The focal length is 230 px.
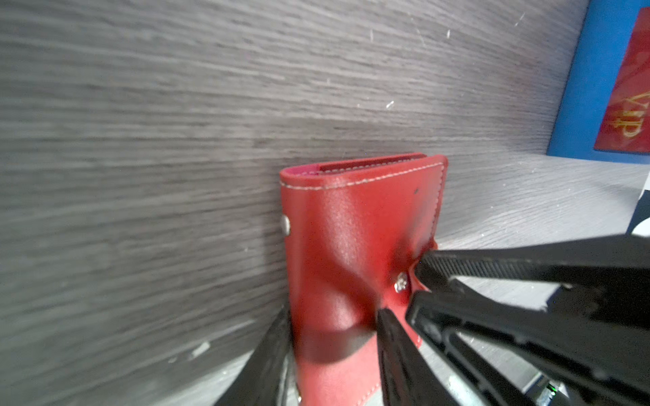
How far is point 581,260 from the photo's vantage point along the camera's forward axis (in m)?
0.073

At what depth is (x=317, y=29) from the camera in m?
0.072

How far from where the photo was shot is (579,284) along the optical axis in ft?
0.248

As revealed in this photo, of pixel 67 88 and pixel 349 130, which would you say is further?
pixel 349 130

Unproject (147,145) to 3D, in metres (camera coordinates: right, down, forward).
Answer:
(-0.047, -0.013, 0.059)

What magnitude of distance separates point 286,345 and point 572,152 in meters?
0.225

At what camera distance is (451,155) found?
0.119 m

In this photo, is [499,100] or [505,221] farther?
[505,221]

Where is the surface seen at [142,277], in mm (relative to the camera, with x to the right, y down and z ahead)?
(-54, 22, 66)

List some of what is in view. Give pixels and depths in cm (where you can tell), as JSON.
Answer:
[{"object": "blue stand", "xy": [576, 88], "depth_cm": 16.0}, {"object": "red credit card", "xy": [629, 88]}, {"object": "card holder", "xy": [352, 228], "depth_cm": 7.0}]

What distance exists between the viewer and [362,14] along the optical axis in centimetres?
7.8

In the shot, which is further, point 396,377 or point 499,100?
point 499,100

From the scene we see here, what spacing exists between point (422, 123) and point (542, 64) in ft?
0.358

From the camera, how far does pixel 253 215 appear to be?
77 mm

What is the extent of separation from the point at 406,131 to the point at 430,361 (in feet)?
0.525

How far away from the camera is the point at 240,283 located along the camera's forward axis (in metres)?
0.081

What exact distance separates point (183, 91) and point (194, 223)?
3.5 cm

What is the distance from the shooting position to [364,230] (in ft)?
0.242
